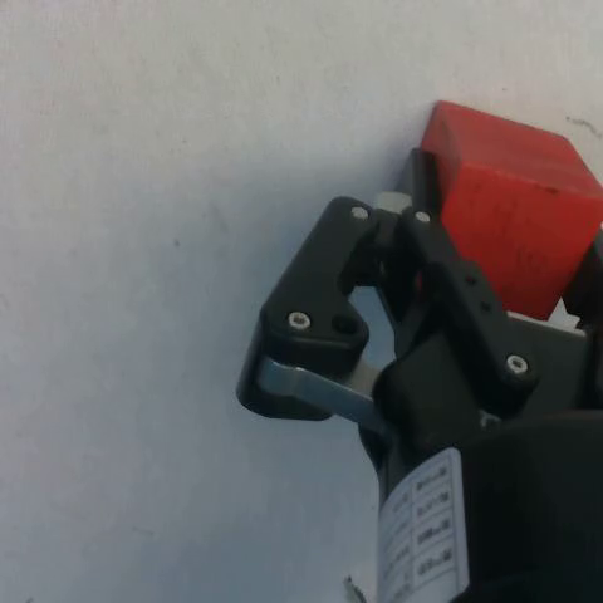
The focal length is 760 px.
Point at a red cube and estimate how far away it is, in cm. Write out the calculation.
Location: (515, 209)
Opposite edges: (437, 174), (586, 249)
Apparent size = √((586 − 437)² + (249 − 174)²) = 167 px
True size ≈ 4.9 cm
Distance from the camera = focal length × true size / apparent size = 760 × 4.9 / 167 = 22.3 cm
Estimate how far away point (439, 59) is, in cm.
24.2
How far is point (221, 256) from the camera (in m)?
0.271
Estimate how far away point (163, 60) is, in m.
0.228
